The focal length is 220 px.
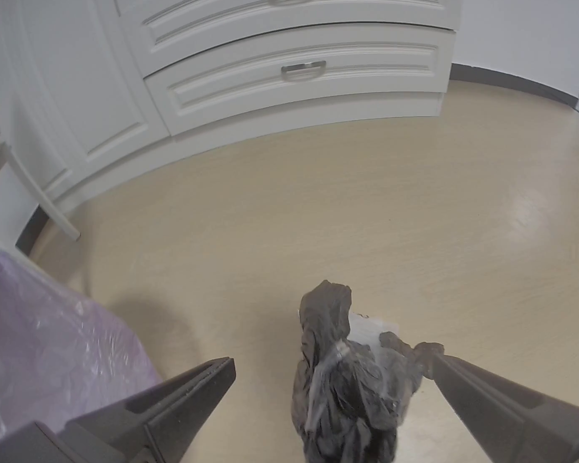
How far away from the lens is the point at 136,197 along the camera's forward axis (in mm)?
591

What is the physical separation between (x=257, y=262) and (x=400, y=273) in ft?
0.672

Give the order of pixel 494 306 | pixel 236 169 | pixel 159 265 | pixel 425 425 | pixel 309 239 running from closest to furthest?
pixel 425 425, pixel 494 306, pixel 309 239, pixel 159 265, pixel 236 169

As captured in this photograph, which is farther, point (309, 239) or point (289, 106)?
point (289, 106)

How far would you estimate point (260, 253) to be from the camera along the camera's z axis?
0.337 m

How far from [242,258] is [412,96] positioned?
0.613m

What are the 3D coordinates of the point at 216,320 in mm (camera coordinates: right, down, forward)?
(-104, 118, 281)

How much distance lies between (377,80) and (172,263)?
24.72 inches

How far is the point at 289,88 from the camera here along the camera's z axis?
511mm

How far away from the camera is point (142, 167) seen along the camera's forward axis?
0.667 metres

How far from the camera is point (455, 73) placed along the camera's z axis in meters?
0.796

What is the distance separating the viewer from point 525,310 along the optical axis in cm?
16.9

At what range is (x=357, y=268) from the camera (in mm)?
280

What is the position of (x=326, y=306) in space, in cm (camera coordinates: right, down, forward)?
(1.6, 3.5, 9.6)

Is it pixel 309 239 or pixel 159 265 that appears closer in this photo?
pixel 309 239

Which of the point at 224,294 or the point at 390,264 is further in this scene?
the point at 224,294

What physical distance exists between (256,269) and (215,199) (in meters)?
0.219

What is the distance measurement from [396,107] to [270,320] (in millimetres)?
633

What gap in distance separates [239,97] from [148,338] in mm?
564

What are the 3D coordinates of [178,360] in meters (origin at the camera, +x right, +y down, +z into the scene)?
(-0.158, 0.169, 0.255)

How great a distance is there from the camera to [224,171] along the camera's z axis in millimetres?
533

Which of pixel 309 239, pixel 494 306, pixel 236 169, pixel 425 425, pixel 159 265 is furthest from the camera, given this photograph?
pixel 236 169

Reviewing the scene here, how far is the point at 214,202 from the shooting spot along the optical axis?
18.02 inches
